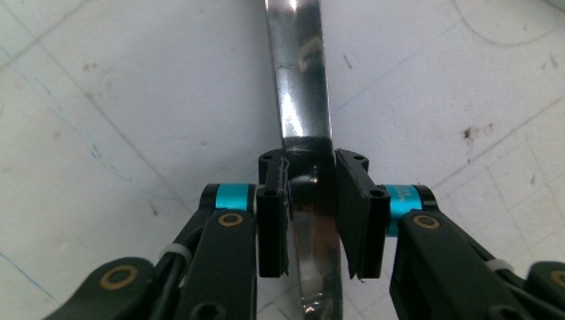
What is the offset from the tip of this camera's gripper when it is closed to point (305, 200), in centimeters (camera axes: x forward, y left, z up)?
(-2.5, 0.3, -0.5)

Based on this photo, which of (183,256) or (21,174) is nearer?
(183,256)

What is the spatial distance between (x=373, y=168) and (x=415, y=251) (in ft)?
0.183

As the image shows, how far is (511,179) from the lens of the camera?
122mm

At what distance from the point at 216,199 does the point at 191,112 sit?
41 mm

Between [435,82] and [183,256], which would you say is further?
[435,82]

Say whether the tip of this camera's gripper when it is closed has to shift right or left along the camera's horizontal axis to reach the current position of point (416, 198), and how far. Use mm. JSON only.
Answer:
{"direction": "right", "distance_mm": 27}

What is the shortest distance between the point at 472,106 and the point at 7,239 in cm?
18.4

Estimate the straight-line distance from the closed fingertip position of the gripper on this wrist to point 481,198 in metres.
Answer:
0.077

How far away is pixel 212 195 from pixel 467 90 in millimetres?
103

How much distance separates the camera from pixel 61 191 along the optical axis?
4.12 inches

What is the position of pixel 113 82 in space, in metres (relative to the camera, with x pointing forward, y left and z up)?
(0.098, 0.058, 0.027)

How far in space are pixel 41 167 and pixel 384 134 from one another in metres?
0.126

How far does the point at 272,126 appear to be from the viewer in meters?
0.107

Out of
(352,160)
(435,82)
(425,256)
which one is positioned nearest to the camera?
(425,256)

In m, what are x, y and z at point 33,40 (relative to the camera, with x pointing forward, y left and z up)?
(0.093, 0.080, 0.038)

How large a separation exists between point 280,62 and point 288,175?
0.032 m

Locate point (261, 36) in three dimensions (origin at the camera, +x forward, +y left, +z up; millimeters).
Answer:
(99, 7, 42)

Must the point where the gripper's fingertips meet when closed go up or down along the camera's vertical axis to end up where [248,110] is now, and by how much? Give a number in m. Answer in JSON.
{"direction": "up", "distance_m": 0.026}

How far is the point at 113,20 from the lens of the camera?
0.307 feet

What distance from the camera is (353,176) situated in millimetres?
79

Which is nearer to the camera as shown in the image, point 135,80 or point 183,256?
point 183,256

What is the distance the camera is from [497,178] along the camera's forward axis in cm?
12.1

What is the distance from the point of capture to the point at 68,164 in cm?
10.3

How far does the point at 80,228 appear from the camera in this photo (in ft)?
0.357

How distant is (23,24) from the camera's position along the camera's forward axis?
91 millimetres

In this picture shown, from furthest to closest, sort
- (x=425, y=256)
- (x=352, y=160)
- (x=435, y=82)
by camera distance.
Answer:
(x=435, y=82)
(x=352, y=160)
(x=425, y=256)
